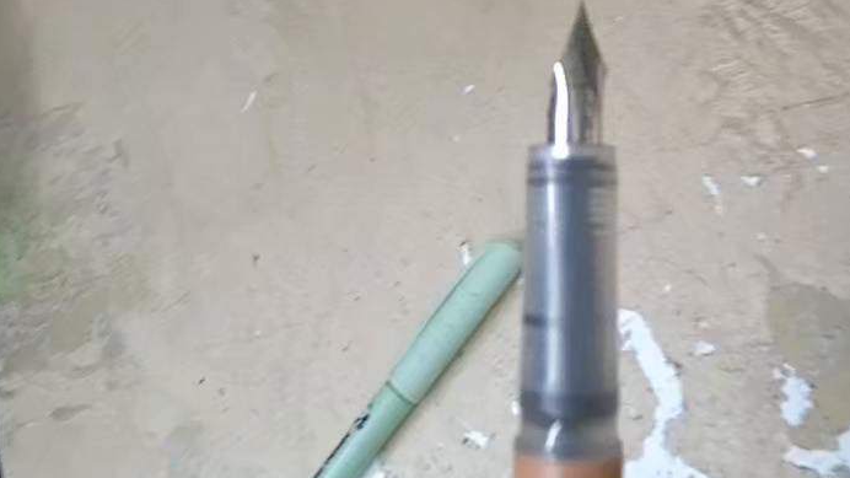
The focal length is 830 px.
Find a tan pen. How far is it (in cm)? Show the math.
Position in the image: (573, 465)
Edges: (518, 433), (617, 435)
Size in the image = √((617 - 518)² + (435 - 433)²) = 99 px
Real size ≈ 1.0 cm
Depth = focal length × real size / size in the image = 830 × 1.0 / 99 = 8.4 cm
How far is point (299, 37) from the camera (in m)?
0.365
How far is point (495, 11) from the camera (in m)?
0.338
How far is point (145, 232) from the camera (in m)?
0.343
